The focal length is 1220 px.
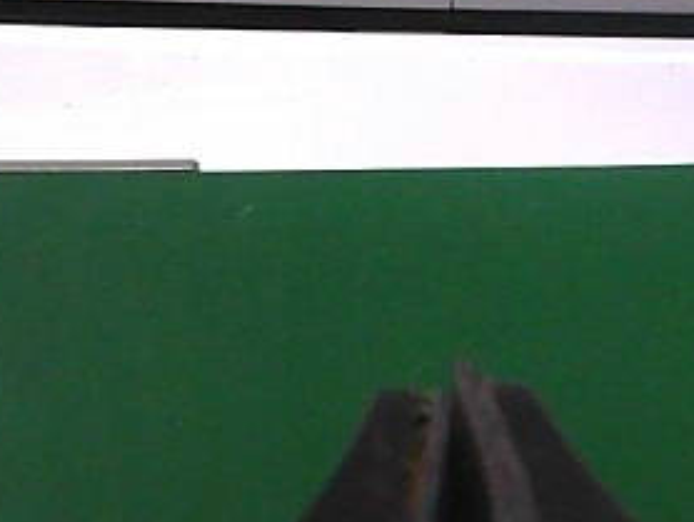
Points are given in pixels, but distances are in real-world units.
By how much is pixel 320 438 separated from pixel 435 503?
0.228 metres

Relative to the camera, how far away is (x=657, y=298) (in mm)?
362

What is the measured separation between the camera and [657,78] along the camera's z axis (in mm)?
564

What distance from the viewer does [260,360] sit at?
1.122 feet

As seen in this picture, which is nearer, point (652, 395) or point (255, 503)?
point (255, 503)

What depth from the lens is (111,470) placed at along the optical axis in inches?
12.41

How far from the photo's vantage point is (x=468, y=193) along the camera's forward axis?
0.395 m

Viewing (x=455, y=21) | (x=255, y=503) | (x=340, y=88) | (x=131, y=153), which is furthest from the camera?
(x=455, y=21)

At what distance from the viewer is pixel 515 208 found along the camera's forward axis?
39.0 cm

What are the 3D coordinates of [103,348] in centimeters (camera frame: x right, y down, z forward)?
(-6.6, 2.4, 34.5)

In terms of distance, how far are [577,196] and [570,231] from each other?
0.017 metres

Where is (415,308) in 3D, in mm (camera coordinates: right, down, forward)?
(20, 14, 358)

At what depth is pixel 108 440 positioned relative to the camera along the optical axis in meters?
0.322

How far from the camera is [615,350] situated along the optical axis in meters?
0.347

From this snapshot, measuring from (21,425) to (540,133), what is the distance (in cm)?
28.3

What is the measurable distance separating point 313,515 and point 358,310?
0.263 m

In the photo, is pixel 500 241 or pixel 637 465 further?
pixel 500 241

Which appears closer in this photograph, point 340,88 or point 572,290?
point 572,290

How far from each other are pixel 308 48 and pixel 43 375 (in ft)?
0.907

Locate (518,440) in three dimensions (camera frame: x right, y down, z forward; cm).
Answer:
(1.5, 1.5, 10.6)

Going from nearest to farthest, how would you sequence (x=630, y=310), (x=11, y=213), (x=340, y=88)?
(x=630, y=310)
(x=11, y=213)
(x=340, y=88)

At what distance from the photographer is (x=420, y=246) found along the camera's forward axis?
37.7cm
